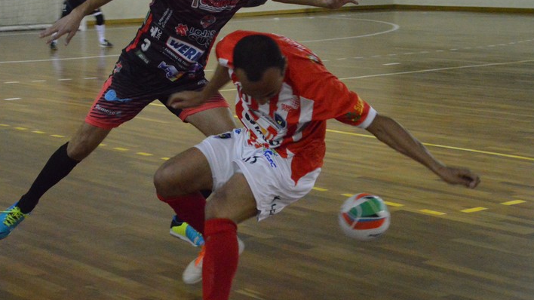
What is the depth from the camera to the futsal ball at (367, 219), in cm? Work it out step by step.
Edge pixels: (338, 217), (390, 217)
Real span across the line of sight ≈ 22.7 cm
Apparent span = 390 - 338 = 52 px
Focal length ≈ 920 px
Depth = focal length × real span / apparent span = 920 × 22.7 / 52 = 401.6 cm
